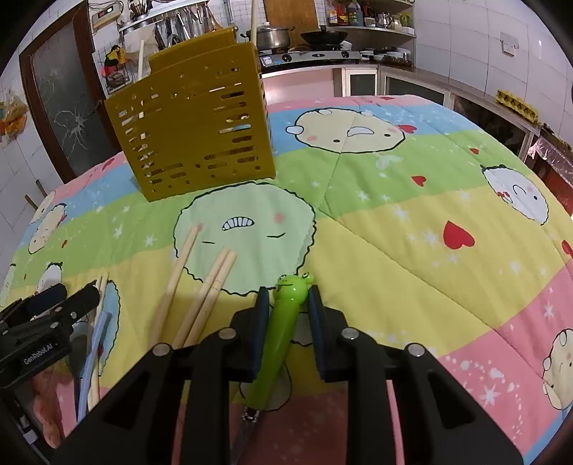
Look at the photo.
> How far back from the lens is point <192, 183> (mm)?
205 mm.
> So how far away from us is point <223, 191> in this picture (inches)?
7.8 in.
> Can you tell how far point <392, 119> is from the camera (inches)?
10.3 in.
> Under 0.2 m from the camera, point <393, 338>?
Yes.
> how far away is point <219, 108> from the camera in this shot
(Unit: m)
0.156 m.
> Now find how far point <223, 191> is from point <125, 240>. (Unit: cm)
11.3 cm.
